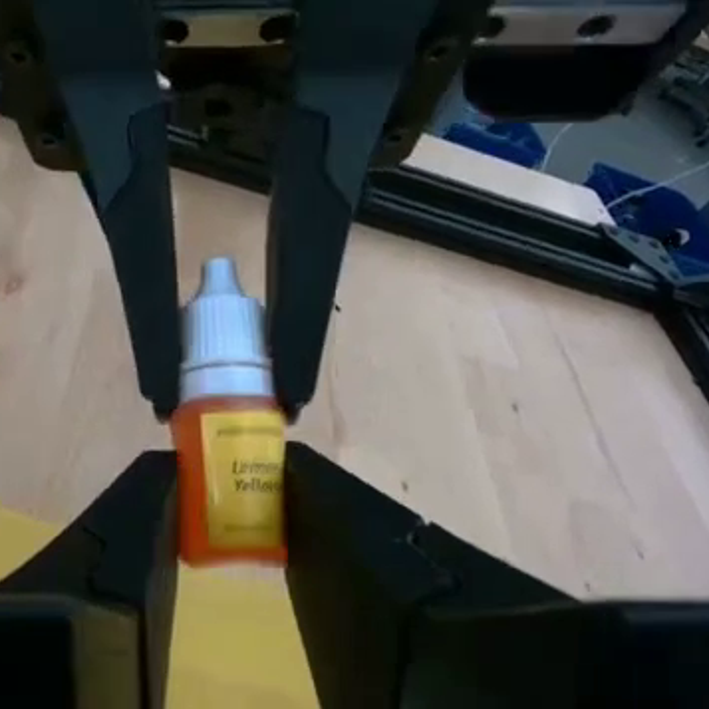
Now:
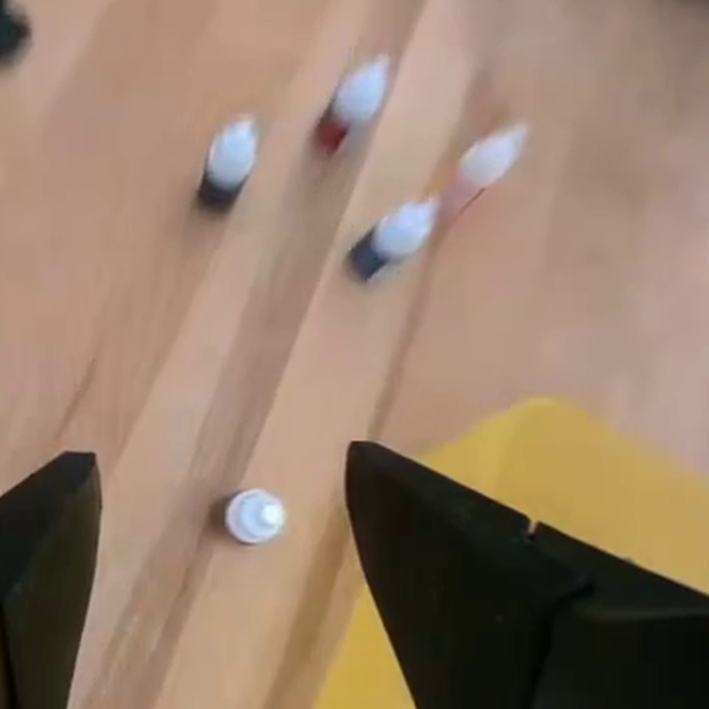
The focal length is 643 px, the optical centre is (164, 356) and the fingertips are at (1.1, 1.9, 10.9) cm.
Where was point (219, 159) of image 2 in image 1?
out of view
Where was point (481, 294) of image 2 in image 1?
[2, 428]
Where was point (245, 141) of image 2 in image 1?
out of view
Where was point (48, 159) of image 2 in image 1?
out of view
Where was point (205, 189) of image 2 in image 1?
out of view
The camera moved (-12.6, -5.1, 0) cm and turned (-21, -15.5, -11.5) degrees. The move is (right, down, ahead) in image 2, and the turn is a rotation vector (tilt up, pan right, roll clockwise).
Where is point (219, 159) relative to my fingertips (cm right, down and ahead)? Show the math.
Match in image 1: out of view, so can't triangulate
Depth by eye ~ 24.0 cm
Right of the camera = (x - centre x) * depth / focal length = (219 - 164) * 24.0 / 643 = 2.1 cm
Down from the camera = (y - centre y) * depth / focal length = (159 - 356) * 24.0 / 643 = -7.4 cm
Offset = (right, down, depth) - fingertips = (2.1, -7.4, 24.0) - (1.1, 1.9, 10.9) = (1.0, -9.3, 13.1) cm
Would closing now pinch that exact spot? no
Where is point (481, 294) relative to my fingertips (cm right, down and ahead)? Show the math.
Match in image 1: (2, 428)
Lens distortion: small
With the camera's turn undone = (2, 428) rotated by (21, 15.5, 11.5) degrees = (191, 173)
Parallax in x = 191 - 481 = -290 px
Pixels from centre = 191 - 164 = 27 px
Depth = (focal length * move right - pixels from centre * move ahead) / parallax = (643 * (-12.6) - 27 * 0) / (-290) = (-8101.8 - 0) / (-290) = -8101.8 / (-290) = 27.9 cm
Right of the camera = (x - centre x) * depth / focal length = (481 - 164) * 27.9 / 643 = 13.8 cm
Down from the camera = (y - centre y) * depth / focal length = (294 - 356) * 27.9 / 643 = -2.7 cm
Offset = (right, down, depth) - fingertips = (13.8, -2.7, 27.9) - (1.1, 1.9, 10.9) = (12.7, -4.6, 17.0) cm
Would closing now pinch that exact spot? no
